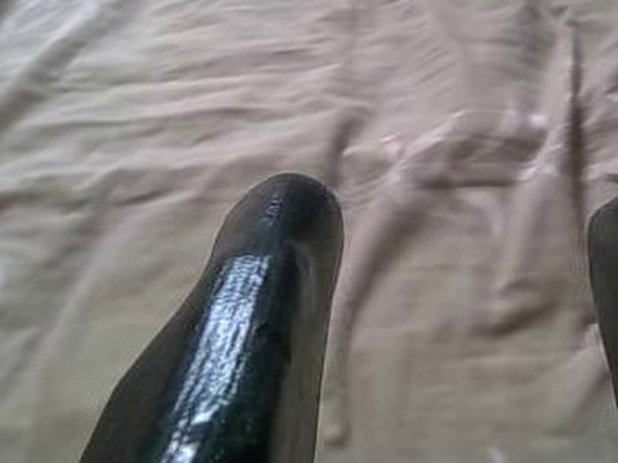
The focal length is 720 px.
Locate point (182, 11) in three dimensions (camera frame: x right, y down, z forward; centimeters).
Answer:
(-8.7, -15.3, 49.4)

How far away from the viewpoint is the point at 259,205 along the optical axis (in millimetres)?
93

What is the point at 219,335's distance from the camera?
0.07 metres

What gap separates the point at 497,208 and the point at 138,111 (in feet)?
0.74

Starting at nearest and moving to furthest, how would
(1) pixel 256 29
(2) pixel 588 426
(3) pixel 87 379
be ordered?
(2) pixel 588 426 → (3) pixel 87 379 → (1) pixel 256 29

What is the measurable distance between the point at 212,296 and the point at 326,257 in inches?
0.87

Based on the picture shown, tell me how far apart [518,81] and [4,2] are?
14.79 inches

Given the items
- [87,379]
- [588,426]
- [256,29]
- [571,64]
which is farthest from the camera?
[256,29]

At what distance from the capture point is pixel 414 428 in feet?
0.94

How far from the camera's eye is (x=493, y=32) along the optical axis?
0.42 meters

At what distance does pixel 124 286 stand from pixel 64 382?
0.05 metres

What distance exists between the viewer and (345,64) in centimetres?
42.9

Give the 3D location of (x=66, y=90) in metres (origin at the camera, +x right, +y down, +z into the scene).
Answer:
(-0.151, -0.089, 0.460)

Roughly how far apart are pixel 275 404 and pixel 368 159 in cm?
32.0

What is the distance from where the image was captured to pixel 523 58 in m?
0.40

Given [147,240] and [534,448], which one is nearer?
[534,448]

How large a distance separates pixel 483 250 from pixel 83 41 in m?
0.32

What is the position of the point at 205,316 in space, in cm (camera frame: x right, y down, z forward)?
(-1.0, 0.8, 7.0)

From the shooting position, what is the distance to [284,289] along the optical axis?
0.240 feet

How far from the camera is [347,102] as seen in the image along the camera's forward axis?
40.8 cm

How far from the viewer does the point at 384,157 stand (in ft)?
1.23

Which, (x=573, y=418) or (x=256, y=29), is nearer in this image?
(x=573, y=418)

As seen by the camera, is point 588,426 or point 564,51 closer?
point 588,426
